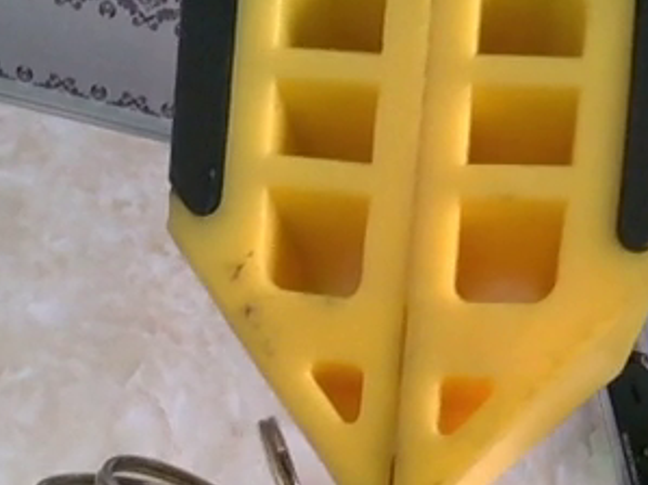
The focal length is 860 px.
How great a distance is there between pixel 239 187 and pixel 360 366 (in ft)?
0.072

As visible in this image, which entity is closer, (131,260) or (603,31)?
(603,31)

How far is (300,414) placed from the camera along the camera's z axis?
0.279 feet

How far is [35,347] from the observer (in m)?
0.510

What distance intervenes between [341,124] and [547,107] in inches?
0.85

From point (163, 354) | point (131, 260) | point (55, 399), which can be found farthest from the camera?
point (131, 260)

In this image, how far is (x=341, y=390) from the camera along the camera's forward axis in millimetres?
87

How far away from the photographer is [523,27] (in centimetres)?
8.9

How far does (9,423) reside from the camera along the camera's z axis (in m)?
0.470

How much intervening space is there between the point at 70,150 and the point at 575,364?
1.980ft

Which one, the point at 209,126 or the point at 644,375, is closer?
the point at 209,126

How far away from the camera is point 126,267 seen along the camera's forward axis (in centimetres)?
57.4

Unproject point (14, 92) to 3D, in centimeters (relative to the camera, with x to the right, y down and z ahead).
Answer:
(-24.4, -11.9, 71.5)

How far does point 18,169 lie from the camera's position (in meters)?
0.613

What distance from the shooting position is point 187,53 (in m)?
0.090

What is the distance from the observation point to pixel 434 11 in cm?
8.5

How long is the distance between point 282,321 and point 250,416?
438 mm

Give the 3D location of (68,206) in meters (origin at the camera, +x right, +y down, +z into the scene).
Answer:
(-0.171, -0.023, 0.599)

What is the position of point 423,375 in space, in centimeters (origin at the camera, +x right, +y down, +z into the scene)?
(1.0, 1.3, 8.2)

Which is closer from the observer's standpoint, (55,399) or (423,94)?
(423,94)

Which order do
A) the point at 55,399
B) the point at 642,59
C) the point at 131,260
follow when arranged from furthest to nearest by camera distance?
the point at 131,260, the point at 55,399, the point at 642,59

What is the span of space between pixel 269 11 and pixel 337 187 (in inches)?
0.76

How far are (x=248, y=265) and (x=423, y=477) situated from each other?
0.090ft
